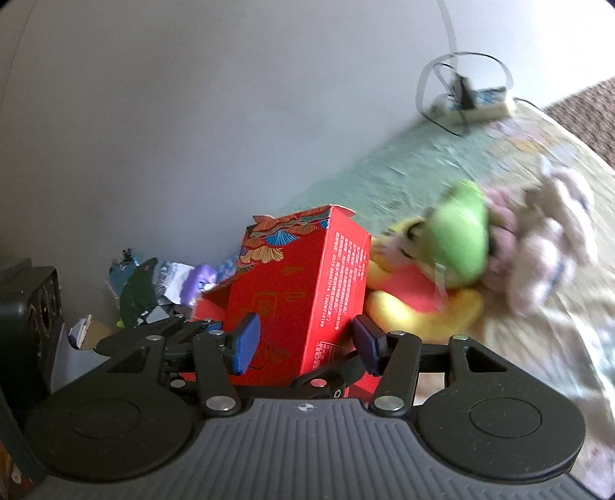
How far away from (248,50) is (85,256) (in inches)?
42.88

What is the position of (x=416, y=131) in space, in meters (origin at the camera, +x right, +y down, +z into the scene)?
(0.268, -0.291, 0.605)

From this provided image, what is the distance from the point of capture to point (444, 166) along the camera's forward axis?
0.47 metres

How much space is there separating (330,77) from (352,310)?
58.3cm

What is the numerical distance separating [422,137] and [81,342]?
4.342 ft

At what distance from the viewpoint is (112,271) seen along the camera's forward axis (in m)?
1.02

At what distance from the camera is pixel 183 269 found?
807mm

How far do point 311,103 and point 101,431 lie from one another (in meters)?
0.67

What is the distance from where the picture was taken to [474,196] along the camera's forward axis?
10.41 inches

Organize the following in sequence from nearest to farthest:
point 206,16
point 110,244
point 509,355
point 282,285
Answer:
1. point 282,285
2. point 509,355
3. point 206,16
4. point 110,244

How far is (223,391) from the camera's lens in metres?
0.06

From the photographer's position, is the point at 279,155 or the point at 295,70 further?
the point at 279,155

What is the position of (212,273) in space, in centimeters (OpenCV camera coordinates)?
(-26.4, 6.1, 78.5)

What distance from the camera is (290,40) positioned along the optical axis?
0.49 metres

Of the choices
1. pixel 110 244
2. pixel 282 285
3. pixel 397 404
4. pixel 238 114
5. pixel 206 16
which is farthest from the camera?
pixel 110 244

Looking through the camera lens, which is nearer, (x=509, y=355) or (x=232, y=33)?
(x=509, y=355)

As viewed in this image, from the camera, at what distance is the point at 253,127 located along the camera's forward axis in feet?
2.08

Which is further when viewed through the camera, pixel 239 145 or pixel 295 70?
pixel 239 145

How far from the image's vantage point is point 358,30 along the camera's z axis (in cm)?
47.4

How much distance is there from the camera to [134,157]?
0.68 metres

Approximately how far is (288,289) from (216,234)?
2.523 feet

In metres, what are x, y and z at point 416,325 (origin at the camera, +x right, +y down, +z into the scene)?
(0.111, 0.073, 0.263)

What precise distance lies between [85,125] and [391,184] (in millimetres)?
871
